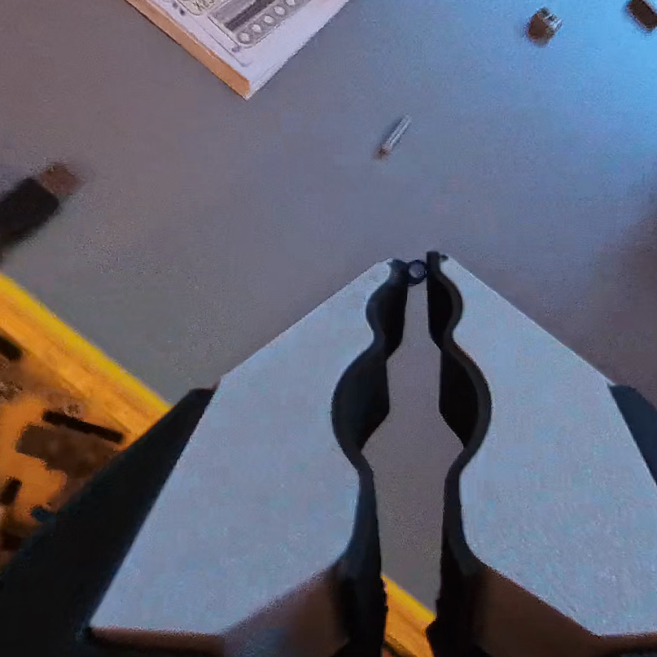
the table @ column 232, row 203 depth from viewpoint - 309 millimetres.
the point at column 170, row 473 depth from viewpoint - 86 millimetres.
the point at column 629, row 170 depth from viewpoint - 346 millimetres.
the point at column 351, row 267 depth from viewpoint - 311 millimetres.
